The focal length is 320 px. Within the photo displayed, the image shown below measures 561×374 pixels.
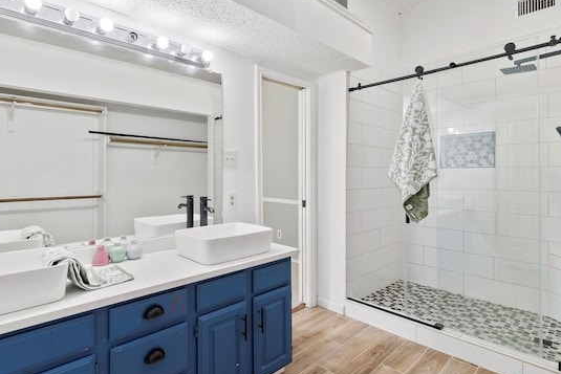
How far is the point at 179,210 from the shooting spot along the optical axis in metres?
2.13

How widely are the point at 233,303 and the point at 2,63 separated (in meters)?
1.65

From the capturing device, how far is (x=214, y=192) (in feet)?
7.62

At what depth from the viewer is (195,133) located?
2.19 meters

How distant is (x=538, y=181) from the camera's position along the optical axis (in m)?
2.38

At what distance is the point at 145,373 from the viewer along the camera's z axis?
1.43 meters

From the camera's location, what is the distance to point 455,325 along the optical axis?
8.42ft

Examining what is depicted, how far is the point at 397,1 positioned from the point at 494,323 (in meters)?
3.17

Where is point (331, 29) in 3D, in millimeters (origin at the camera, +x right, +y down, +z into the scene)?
(375, -1159, 2342)

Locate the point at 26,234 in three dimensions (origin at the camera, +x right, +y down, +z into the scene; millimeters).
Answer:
(-1241, 229, 1535)

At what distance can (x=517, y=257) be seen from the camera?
263 centimetres

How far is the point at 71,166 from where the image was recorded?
1.65m

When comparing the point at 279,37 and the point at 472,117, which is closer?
the point at 279,37

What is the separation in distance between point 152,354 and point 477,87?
303cm

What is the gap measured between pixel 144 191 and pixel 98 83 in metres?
0.67

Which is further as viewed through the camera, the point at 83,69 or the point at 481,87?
the point at 481,87

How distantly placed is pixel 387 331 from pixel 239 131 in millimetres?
2031

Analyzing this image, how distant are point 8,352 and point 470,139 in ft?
10.8

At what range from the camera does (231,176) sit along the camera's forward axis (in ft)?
8.01

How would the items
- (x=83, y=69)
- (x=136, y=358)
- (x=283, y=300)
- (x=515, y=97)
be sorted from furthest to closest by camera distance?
(x=515, y=97) → (x=283, y=300) → (x=83, y=69) → (x=136, y=358)

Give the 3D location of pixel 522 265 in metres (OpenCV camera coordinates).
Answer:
(1.88, 0.61, 2.61)

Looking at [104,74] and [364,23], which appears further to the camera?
[364,23]

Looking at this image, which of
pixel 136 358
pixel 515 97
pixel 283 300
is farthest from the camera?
pixel 515 97
